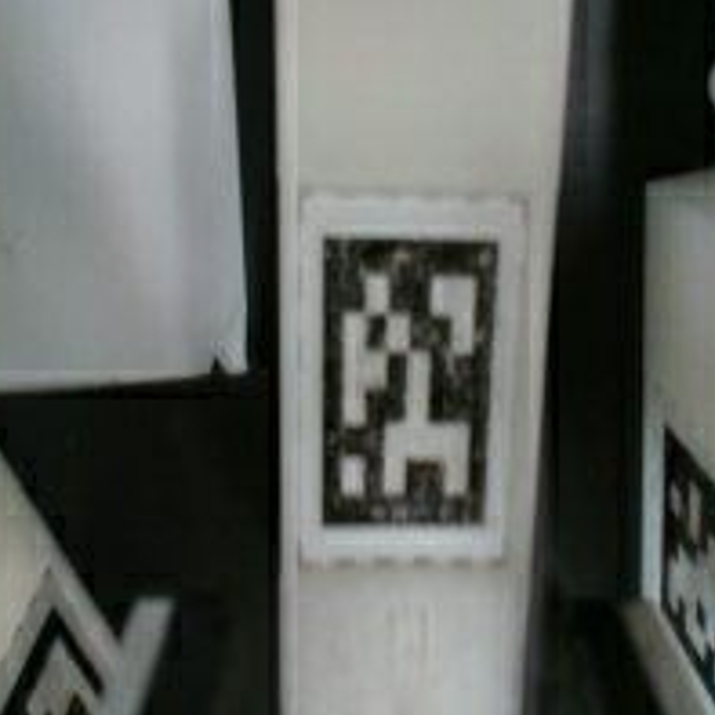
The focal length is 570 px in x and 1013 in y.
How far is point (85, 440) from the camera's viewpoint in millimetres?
95

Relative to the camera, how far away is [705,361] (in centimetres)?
8.5

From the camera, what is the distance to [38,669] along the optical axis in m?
0.087

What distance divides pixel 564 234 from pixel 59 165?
80 millimetres

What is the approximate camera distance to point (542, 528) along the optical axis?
103mm

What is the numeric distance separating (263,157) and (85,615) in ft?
0.175

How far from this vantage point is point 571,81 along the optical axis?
90 mm

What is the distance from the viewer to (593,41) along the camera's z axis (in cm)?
8.9

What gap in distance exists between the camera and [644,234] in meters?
0.095

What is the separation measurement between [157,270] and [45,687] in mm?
39

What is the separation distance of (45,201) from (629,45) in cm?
9.2

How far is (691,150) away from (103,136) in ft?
0.305

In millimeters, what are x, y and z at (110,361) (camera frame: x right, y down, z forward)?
(-40, 0, 93)

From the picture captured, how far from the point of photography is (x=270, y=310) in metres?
0.093

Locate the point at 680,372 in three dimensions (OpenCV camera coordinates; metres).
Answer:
(0.051, 0.001, 0.091)

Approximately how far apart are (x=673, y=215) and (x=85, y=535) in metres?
0.101

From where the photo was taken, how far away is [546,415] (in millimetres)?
99

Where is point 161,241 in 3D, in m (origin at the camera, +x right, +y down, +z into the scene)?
(-0.031, -0.010, 0.090)
